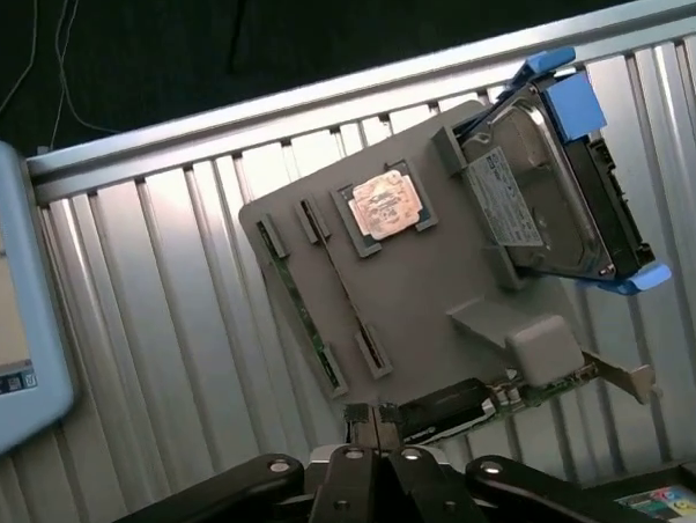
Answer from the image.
Estimate how far from the lens the square silver processor at <385, 201> is. A rough figure will do.
Answer: 338 millimetres
Estimate how far from the lens the metal bracket at <627, 377> is. A rough figure will do.
Answer: 246 millimetres
Estimate how far from the lens the tablet at <0, 306> is. A rough figure will do.
Answer: 324 millimetres
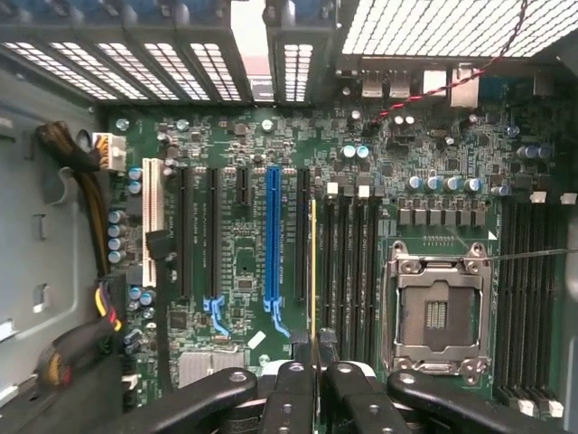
Estimate how far from the lens the processor socket at <438, 312> is. A rough figure will do.
Answer: 251 millimetres
Estimate how far from the lens point <175, 404> is. A rough figure will do.
Answer: 87 millimetres
Estimate how far from the lens point <99, 276> is. A rough figure will do.
Answer: 250 millimetres
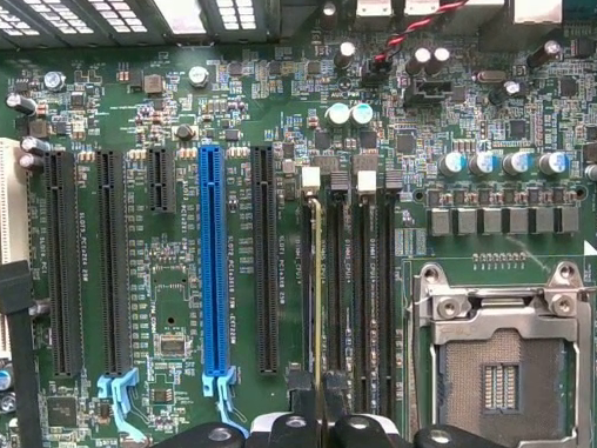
Estimate how far from the lens the motherboard at <169, 116> is. A rough figure will do.
Answer: 188 millimetres
Estimate how far from the lens point <280, 248> is. A rough figure will do.
Answer: 190 millimetres
Estimate how far from the lens point <294, 349> is. A rough figure will do.
Answer: 192 millimetres
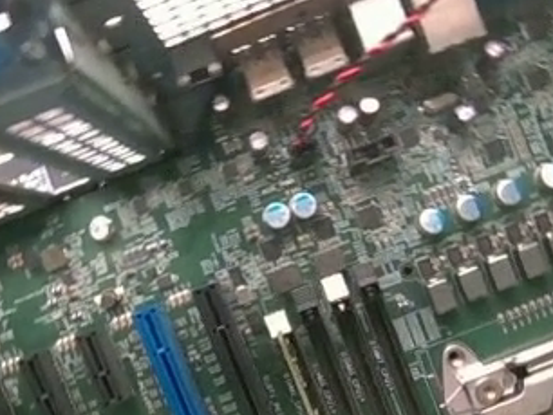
Estimate how far from the lens point <423, 213> is. A rough figure will do.
Answer: 226 millimetres
Estimate how far from the lens point <73, 334> is. A rough figure will do.
Answer: 236 millimetres
Estimate how far from the lens point <210, 67> is. A rough figure will do.
Answer: 213 millimetres
